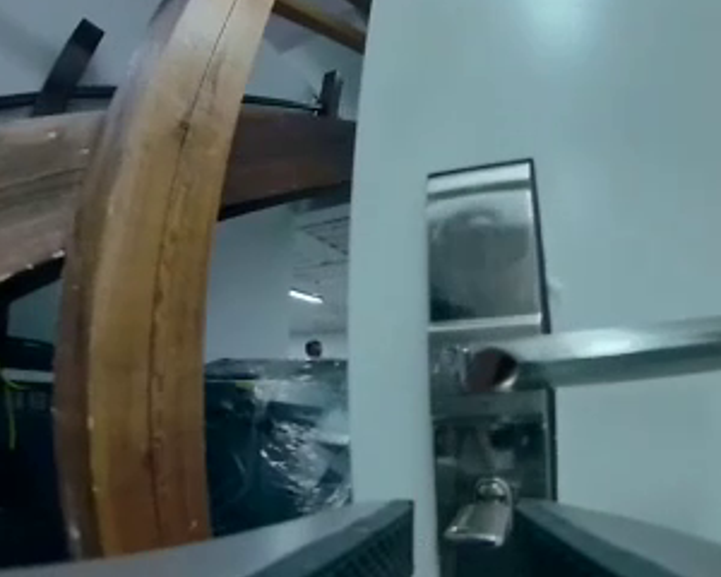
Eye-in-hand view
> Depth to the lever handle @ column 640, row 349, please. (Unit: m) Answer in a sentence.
From the lens, the lever handle @ column 640, row 349 is about 0.093 meters away.
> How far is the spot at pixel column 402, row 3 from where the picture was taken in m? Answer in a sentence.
In camera coordinates, the spot at pixel column 402, row 3 has a depth of 0.274 meters.
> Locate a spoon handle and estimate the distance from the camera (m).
I don't see any spoon handle in this image.
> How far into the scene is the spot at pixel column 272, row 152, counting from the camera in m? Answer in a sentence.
Along the camera's viewing axis, the spot at pixel column 272, row 152 is 0.856 meters out.
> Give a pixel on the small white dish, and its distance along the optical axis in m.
This image doesn't seem to have a small white dish in it.
